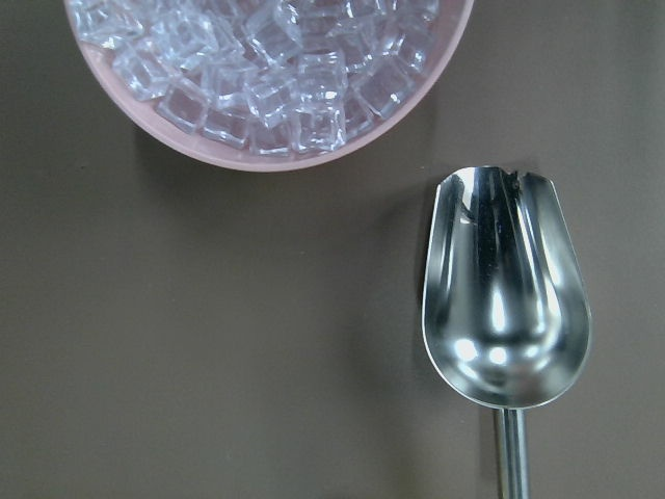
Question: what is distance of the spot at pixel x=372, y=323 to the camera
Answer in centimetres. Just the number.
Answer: 33.2

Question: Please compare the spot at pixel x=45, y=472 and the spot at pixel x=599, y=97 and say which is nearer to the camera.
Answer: spot at pixel x=599, y=97

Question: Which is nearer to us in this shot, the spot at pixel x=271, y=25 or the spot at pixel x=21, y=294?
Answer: spot at pixel x=271, y=25

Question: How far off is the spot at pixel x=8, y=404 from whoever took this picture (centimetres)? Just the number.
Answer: 36.0

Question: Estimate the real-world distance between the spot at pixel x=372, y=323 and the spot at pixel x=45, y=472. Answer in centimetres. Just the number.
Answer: 27.4

